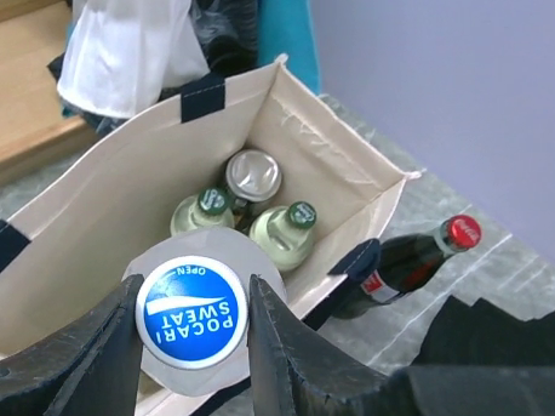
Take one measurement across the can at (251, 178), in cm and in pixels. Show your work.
Actual size ≈ 6.1 cm
Edge pixels: (243, 151), (262, 210)
Size in the image = √((262 − 243)² + (210 − 151)²) = 62 px
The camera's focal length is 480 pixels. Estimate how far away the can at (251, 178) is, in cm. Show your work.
Depth = focal length × actual size / size in the image = 480 × 6.1 / 62 = 47.2 cm
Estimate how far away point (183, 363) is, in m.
0.121
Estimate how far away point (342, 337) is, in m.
0.578
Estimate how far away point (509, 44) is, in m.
0.504
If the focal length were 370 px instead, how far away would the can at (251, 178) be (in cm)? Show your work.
Depth = focal length × actual size / size in the image = 370 × 6.1 / 62 = 36.4 cm
